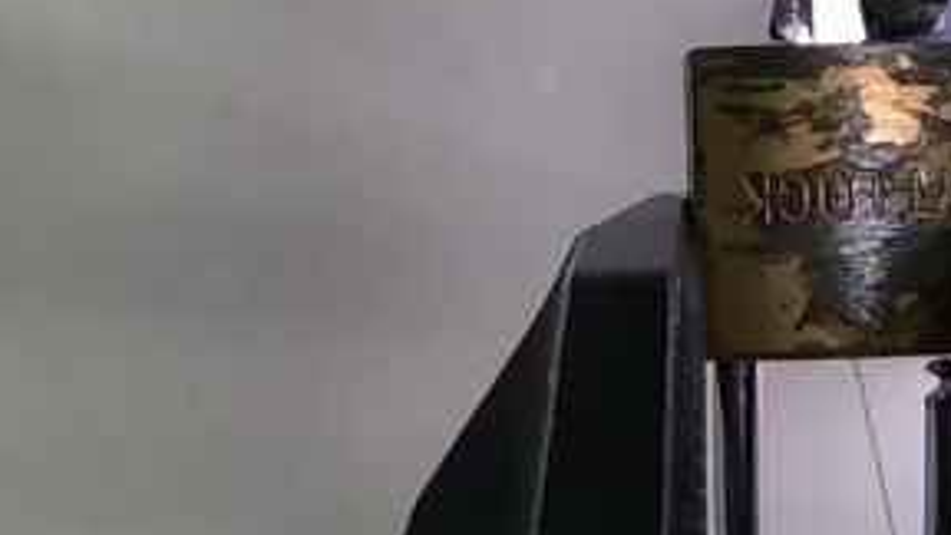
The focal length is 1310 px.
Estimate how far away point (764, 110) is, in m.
0.097
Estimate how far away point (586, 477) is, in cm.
6.6
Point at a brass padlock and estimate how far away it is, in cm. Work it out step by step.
Position in the image: (843, 199)
Edge pixels: (844, 45), (852, 359)
Span in pixels = sqrt((852 - 844)^2 + (359 - 45)^2) = 314 px
Actual span: about 2.3 cm
Depth = focal length * actual span / span in pixels = 1310 * 2.3 / 314 = 9.6 cm
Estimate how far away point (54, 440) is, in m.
0.164
